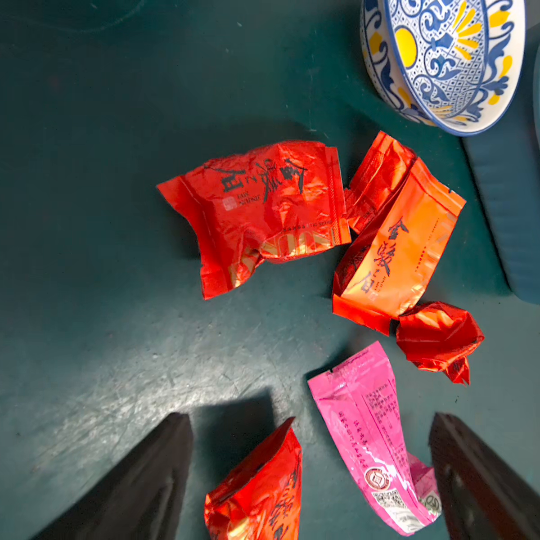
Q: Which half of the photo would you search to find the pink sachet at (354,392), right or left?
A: right
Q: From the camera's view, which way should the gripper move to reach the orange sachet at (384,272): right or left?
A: right
